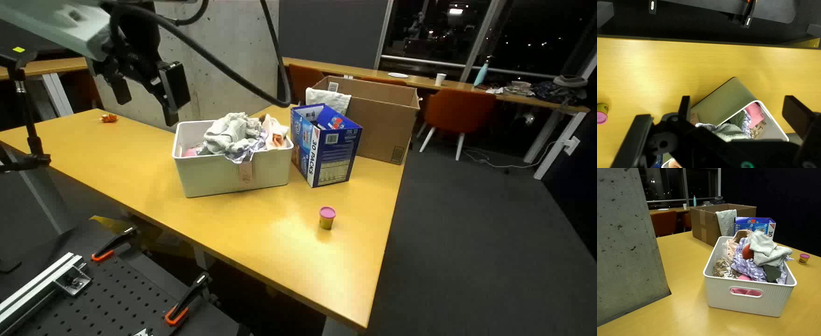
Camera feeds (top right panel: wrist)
range pixel (731, 119) to the basket near (724, 100) - 7 cm
the basket near (724, 100) z distance from camera - 56 cm
deeper of pixel (789, 40) and pixel (635, 108) - pixel (789, 40)
distance from camera to pixel (731, 119) - 53 cm
